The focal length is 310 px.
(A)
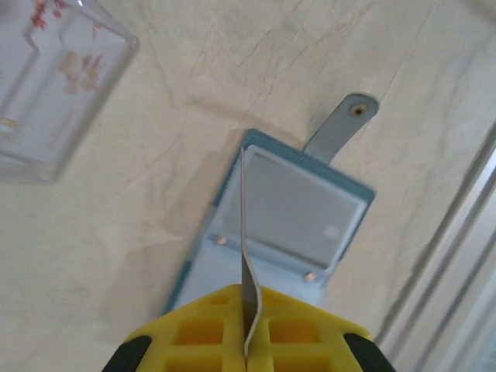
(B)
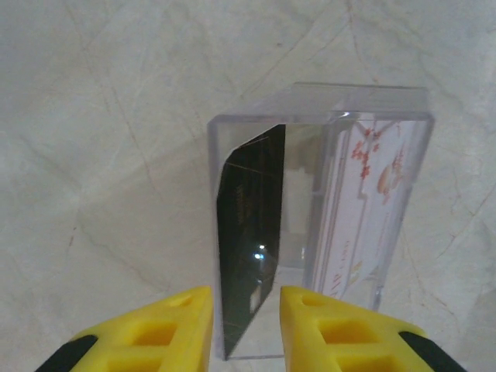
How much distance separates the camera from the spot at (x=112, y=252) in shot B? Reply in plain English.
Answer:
The camera is separated from the spot at (x=112, y=252) in shot B by 193 mm.
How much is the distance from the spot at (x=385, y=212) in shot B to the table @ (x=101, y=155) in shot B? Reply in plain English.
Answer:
The spot at (x=385, y=212) in shot B and the table @ (x=101, y=155) in shot B sit about 150 mm from each other.
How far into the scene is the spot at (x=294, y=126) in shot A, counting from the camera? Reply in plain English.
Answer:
The z-distance from the camera to the spot at (x=294, y=126) in shot A is 207 mm.
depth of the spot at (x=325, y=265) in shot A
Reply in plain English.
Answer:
The spot at (x=325, y=265) in shot A sits 218 mm from the camera.
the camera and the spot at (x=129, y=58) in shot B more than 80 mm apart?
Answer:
Yes.
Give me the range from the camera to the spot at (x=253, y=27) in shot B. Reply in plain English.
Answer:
The spot at (x=253, y=27) in shot B is at a depth of 128 mm.
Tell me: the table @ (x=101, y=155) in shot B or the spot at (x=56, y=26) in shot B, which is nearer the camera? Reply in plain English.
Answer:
Between the table @ (x=101, y=155) in shot B and the spot at (x=56, y=26) in shot B, the lens is nearest to the spot at (x=56, y=26) in shot B.
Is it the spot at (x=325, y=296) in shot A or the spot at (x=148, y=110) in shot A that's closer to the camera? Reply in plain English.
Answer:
From the camera's viewpoint, the closer of the spot at (x=325, y=296) in shot A and the spot at (x=148, y=110) in shot A is the spot at (x=148, y=110) in shot A.
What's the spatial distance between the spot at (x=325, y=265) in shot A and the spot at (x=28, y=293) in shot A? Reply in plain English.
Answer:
Going straight from the spot at (x=325, y=265) in shot A to the spot at (x=28, y=293) in shot A covers 202 mm.
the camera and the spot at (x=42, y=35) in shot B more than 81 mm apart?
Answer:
Yes.
